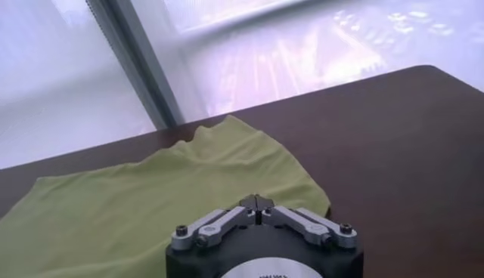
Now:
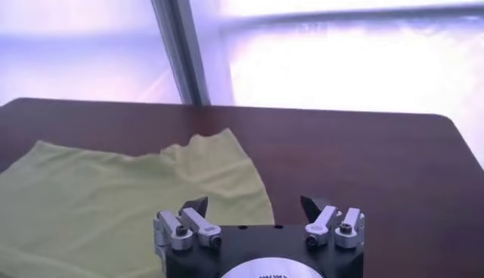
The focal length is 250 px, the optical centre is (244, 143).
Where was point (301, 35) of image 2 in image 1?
[261, 33]
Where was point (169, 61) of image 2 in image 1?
[134, 95]
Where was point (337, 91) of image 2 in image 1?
[312, 79]
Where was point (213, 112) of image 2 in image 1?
[192, 126]
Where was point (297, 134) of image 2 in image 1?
[286, 121]
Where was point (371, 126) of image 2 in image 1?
[359, 93]
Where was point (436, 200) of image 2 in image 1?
[458, 136]
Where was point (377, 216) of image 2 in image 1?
[404, 169]
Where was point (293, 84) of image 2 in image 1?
[266, 84]
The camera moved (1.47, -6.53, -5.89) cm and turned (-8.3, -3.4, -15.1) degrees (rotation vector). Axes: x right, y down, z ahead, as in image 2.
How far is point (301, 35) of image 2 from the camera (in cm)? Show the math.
In image 1: (261, 33)
Lens distortion: small
Without the rotation = (261, 33) rotated by (8.3, 3.4, 15.1) degrees = (313, -3)
Disparity in y = -3 - 35 = -38 px
Pixels from centre = -3 - 143 = -146 px
Depth = (focal length · move down - pixels from centre · move ahead) / disparity = (250 · (-6.53) - (-146) · (-5.89)) / (-38) = (-1632.5 - 859.94) / (-38) = -2492.44 / (-38) = 65.6 cm
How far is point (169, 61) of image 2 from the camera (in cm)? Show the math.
In image 1: (134, 95)
Lens distortion: small
Without the rotation = (134, 95) rotated by (8.3, 3.4, 15.1) degrees = (168, 32)
Disparity in y = 32 - 61 = -29 px
Pixels from centre = 32 - 143 = -111 px
Depth = (focal length · move down - pixels from centre · move ahead) / disparity = (250 · (-6.53) - (-111) · (-5.89)) / (-29) = (-1632.5 - 653.79) / (-29) = -2286.29 / (-29) = 78.8 cm
